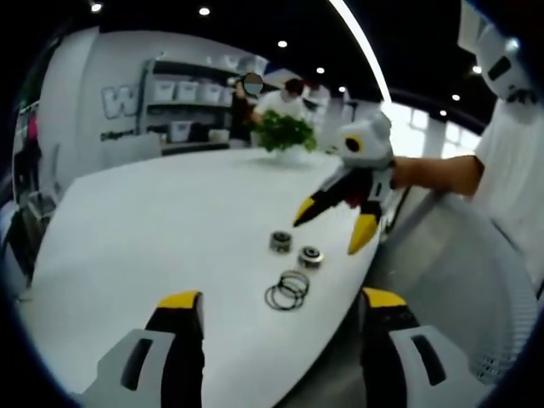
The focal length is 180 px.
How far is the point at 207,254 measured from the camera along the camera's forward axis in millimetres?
283

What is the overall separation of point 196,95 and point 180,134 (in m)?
0.562

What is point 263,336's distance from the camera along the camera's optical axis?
6.73 inches

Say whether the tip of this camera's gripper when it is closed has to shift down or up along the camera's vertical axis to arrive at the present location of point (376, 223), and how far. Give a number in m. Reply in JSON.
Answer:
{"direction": "up", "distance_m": 0.042}

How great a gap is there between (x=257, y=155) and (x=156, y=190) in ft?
2.558

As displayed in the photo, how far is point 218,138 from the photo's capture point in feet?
7.943

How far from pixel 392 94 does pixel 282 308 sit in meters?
5.803

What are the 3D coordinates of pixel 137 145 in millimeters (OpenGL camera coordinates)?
(-951, 432, -902)

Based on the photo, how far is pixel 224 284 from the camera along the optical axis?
23.4cm

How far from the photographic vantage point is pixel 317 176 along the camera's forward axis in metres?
0.855

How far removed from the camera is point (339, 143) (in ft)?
0.792

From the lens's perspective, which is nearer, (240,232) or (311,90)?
(240,232)

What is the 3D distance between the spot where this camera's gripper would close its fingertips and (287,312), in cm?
11.8

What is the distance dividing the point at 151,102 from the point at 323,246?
2.184 meters

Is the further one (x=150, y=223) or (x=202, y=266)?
(x=150, y=223)

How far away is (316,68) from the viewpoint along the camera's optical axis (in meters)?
3.529

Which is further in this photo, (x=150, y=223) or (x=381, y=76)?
(x=381, y=76)

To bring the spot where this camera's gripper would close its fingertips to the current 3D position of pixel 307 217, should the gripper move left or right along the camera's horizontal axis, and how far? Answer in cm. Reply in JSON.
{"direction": "right", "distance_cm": 4.1}

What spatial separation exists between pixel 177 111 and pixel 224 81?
34.92 inches

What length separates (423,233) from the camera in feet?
0.830

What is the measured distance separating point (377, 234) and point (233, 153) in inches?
41.16

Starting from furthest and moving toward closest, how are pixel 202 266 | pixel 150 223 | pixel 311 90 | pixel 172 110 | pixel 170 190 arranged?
pixel 311 90 > pixel 172 110 > pixel 170 190 > pixel 150 223 > pixel 202 266

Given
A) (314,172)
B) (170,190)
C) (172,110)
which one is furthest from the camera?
(172,110)

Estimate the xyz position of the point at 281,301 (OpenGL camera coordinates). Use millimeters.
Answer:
(6, -123, -221)

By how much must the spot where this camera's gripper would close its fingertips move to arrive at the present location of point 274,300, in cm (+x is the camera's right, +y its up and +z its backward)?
(-0.7, -6.4, -10.6)

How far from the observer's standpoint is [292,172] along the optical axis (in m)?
0.848

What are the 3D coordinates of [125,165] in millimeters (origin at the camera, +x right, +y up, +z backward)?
(-870, 252, -743)
